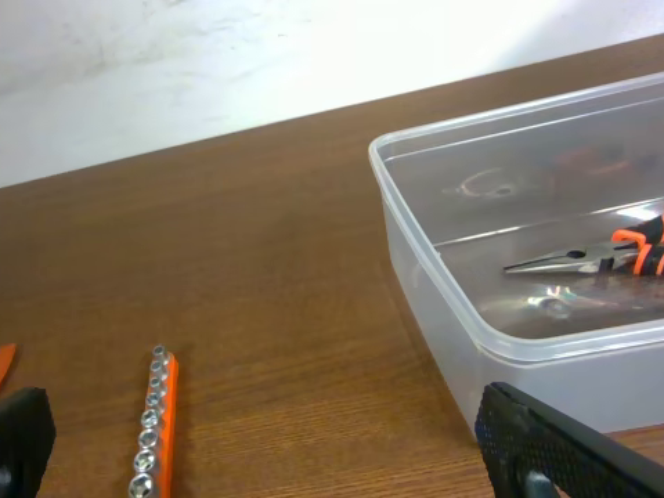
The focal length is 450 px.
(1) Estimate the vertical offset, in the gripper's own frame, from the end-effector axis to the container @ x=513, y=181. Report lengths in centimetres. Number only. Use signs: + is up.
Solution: -2.4
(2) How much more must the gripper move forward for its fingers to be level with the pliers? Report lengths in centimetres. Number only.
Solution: 19.3
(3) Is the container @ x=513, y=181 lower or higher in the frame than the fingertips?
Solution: higher
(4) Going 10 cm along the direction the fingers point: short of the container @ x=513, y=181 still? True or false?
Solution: true
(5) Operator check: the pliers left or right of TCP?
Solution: right
